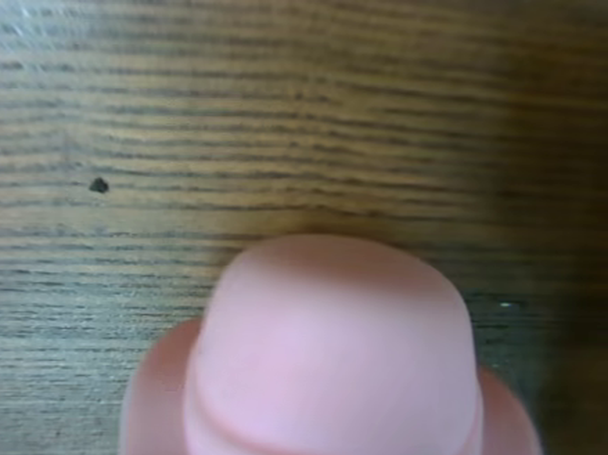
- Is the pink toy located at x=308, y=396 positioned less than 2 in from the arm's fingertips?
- Yes.
